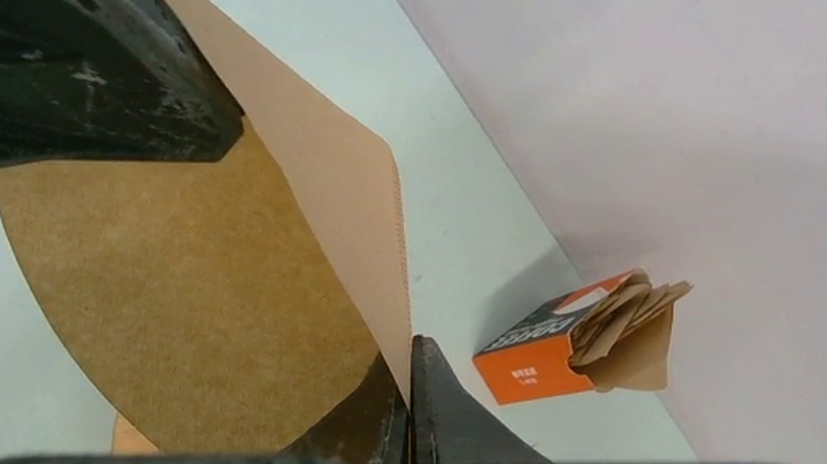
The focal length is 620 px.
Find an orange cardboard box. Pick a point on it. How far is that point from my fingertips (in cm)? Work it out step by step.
Where the fingertips would meet: pixel (410, 348), depth ≈ 14.9 cm
Orange cardboard box: pixel (601, 336), depth ≈ 52.5 cm
Forward = object depth − fingertip depth = 52.5 − 14.9 = 37.6 cm
Right of the fingertips ≈ 15.8 cm
Down from the fingertips ≈ 3.3 cm
Straight-line distance = √(forward² + right² + down²) = √(37.6² + 15.8² + 3.3²) = 40.9 cm
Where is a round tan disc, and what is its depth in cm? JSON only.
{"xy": [181, 277], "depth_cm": 15.8}
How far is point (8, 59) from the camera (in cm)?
7.3
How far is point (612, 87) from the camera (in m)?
0.61
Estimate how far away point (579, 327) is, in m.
0.53
